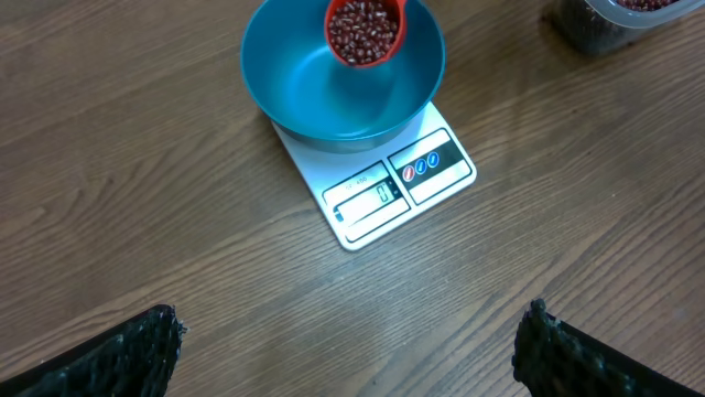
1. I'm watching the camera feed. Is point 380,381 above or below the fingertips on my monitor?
below
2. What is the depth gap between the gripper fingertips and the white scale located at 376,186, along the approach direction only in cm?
24.3
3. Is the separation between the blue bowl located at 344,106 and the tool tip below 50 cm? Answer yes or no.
yes
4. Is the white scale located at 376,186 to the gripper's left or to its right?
right
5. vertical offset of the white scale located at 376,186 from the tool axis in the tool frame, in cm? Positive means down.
6.8
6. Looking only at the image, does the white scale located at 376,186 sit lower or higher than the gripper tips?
higher
